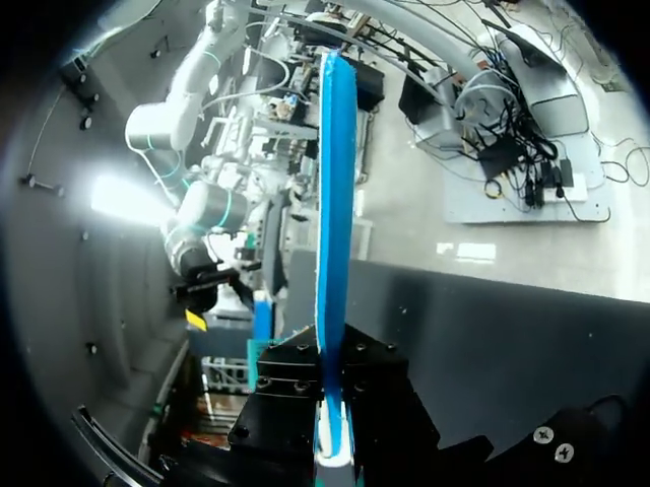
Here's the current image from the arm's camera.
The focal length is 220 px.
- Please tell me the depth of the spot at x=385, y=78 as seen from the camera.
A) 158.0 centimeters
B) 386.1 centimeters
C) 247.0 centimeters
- A) 158.0 centimeters
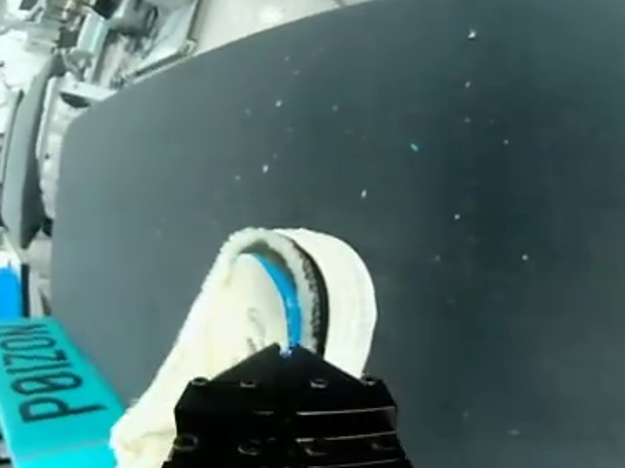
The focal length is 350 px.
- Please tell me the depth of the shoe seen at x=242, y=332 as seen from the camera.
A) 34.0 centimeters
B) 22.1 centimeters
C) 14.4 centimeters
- C) 14.4 centimeters
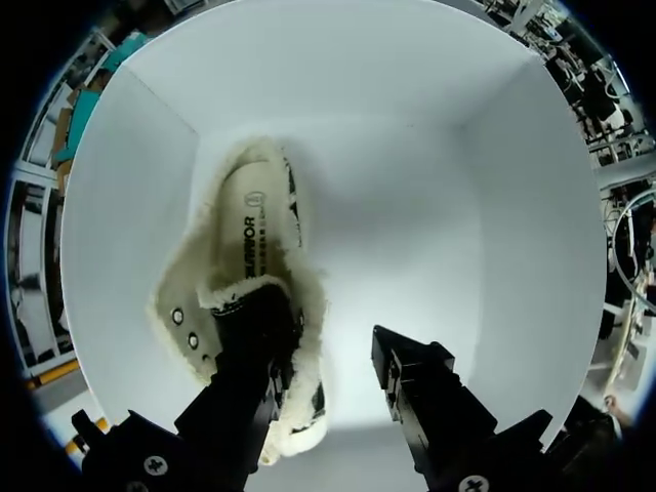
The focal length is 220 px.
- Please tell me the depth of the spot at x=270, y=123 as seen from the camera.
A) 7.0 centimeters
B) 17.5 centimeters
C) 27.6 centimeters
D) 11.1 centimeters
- B) 17.5 centimeters
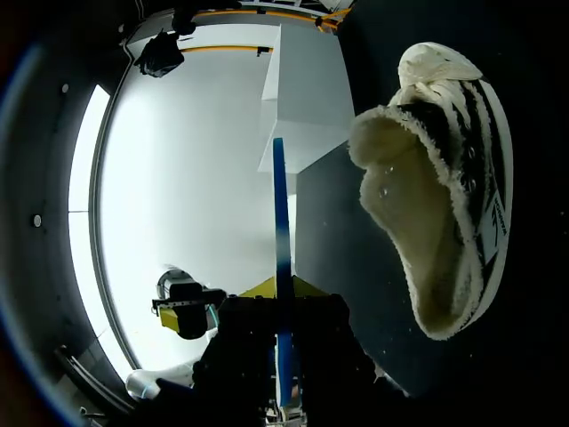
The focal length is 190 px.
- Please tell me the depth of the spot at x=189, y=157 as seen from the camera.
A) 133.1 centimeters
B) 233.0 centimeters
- A) 133.1 centimeters
